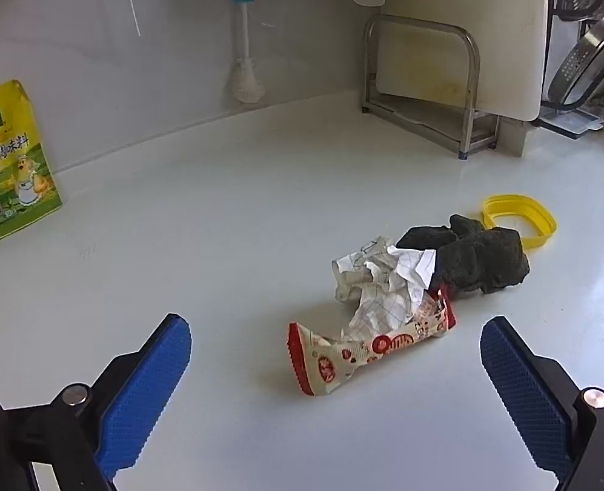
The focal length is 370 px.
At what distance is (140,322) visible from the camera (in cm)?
26.9

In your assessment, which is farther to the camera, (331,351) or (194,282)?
(194,282)

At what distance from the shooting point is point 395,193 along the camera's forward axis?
387 millimetres

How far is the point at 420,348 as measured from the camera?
236 millimetres

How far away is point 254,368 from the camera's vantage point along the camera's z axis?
0.235 m

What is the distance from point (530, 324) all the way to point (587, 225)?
18.2 centimetres

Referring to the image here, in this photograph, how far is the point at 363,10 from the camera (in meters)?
0.490

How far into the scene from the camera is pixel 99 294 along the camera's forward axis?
292mm

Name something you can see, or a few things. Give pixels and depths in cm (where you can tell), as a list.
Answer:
- yellow plastic ring (518, 219)
- yellow pouch (6, 162)
- white counter (228, 247): 33.5 cm
- dark cloth (482, 262): 24.0 cm
- cutting-board rack (471, 82): 37.8 cm
- red-and-white snack wrapper (373, 347): 19.6 cm

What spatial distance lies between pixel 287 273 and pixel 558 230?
276 mm

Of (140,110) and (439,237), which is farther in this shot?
(140,110)

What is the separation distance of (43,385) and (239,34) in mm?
459

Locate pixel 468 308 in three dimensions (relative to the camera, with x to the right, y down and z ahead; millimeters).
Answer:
(125, 49, 258)

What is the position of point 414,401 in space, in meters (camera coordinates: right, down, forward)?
(0.067, 0.097, 0.206)

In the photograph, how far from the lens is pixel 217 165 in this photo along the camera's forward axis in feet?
1.524

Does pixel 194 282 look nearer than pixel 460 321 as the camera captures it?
No

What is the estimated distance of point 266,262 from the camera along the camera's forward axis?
0.316 m

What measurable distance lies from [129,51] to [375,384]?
0.447m
